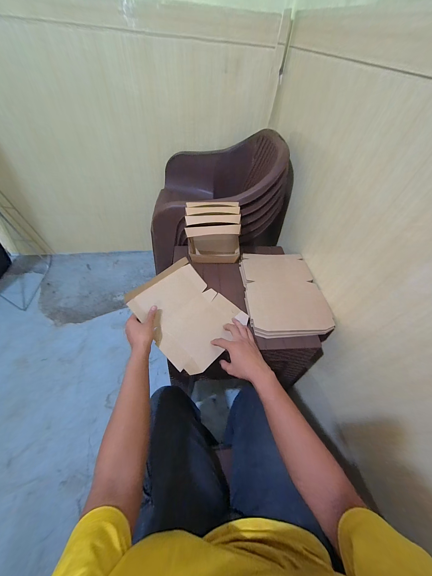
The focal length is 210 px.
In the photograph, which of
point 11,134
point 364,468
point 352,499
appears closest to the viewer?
point 352,499

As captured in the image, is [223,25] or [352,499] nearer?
[352,499]

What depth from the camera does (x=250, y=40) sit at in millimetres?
911

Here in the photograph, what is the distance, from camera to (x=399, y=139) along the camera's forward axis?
1.434ft

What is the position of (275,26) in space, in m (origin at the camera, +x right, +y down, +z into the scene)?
(0.255, -1.113, 0.878)

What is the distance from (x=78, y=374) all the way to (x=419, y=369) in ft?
4.460

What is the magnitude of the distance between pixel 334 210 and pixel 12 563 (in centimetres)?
157.4

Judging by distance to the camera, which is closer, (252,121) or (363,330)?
(363,330)

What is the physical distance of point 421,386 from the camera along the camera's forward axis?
407 millimetres

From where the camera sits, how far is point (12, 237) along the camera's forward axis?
4.565ft

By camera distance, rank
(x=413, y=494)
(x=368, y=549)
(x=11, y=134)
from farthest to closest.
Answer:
(x=11, y=134), (x=413, y=494), (x=368, y=549)

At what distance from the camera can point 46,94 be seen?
38.22 inches

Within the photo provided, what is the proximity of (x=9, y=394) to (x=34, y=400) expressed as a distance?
14.2 cm

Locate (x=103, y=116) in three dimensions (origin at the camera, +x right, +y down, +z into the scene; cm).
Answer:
(-57.2, -87.1, 104.5)

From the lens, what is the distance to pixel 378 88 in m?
0.480

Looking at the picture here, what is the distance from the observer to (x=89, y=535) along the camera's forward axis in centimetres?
24.3

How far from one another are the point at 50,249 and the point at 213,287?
5.153 ft

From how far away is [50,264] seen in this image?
1.536 metres

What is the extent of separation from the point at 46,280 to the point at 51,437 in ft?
3.243

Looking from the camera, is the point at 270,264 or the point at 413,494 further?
the point at 270,264

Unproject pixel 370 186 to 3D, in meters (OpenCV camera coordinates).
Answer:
(0.382, -0.252, 0.512)

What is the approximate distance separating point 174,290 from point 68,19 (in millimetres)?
1178

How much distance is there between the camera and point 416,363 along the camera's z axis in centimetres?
41.3
